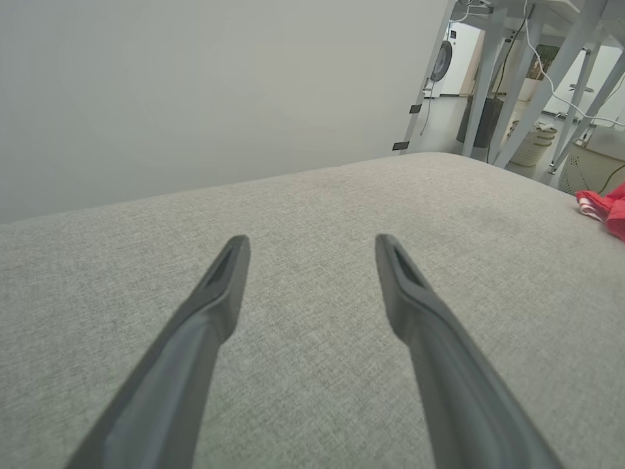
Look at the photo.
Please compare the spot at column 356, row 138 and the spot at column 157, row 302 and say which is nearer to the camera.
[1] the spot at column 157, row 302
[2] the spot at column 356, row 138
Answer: [1] the spot at column 157, row 302
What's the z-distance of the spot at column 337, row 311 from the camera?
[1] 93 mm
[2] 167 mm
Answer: [2] 167 mm
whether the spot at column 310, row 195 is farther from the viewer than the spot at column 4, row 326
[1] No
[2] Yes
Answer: [2] Yes
